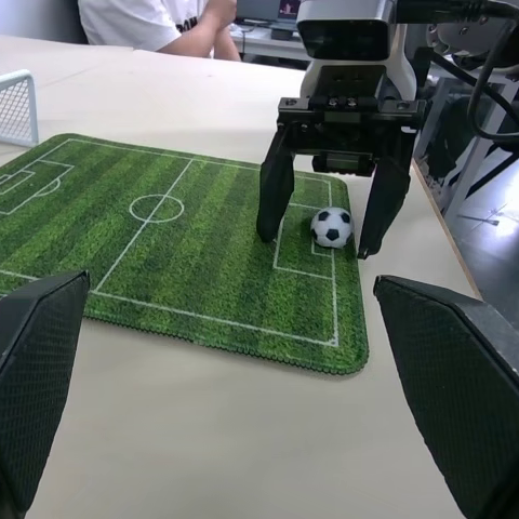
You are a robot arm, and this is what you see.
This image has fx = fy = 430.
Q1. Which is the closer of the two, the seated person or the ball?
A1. The ball

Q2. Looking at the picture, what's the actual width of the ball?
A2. 2.3cm

